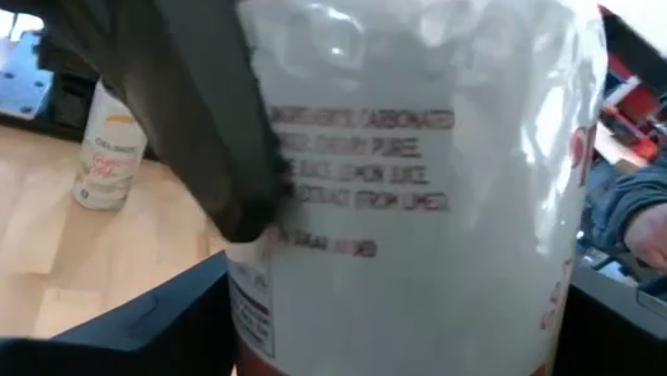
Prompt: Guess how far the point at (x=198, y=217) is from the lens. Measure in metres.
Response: ~0.530 m

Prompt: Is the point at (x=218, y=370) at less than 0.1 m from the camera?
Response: Yep

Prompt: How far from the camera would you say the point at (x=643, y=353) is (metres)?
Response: ~0.060 m

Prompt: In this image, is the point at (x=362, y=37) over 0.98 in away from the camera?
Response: Yep

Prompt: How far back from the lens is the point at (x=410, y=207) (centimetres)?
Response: ~5.5 cm

